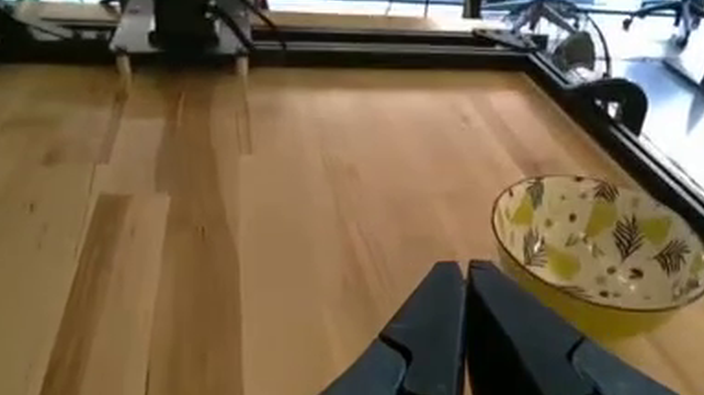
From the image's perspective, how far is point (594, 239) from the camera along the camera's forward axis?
1.205 ft

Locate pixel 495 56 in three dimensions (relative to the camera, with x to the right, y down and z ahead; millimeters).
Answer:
(161, -158, 656)

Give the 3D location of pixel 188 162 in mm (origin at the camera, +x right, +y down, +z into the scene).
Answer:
(-119, -26, 452)

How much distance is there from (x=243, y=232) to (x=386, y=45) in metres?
0.338

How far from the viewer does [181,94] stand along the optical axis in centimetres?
54.2

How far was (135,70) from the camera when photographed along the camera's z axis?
573 mm

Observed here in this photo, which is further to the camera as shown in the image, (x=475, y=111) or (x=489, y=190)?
(x=475, y=111)

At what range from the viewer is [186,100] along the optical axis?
0.533 meters

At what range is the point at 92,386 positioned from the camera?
287mm

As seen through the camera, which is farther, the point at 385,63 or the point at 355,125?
the point at 385,63

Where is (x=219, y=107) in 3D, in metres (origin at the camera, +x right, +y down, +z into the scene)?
(-0.113, -0.078, 0.528)

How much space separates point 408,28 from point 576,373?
702 mm

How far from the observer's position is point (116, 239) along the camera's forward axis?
1.231 feet

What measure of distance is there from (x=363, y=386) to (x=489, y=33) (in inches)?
27.47

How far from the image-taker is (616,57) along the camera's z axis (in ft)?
10.796

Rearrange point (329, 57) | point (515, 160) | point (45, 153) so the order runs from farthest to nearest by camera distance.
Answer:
1. point (329, 57)
2. point (515, 160)
3. point (45, 153)

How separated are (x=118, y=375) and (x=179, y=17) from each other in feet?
1.254

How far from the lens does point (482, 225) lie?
414 mm

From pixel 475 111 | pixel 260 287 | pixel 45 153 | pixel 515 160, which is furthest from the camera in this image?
pixel 475 111

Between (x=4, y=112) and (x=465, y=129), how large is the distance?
375 mm

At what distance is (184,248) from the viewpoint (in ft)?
1.218

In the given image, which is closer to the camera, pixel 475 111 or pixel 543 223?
pixel 543 223

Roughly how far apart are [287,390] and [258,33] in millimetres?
434
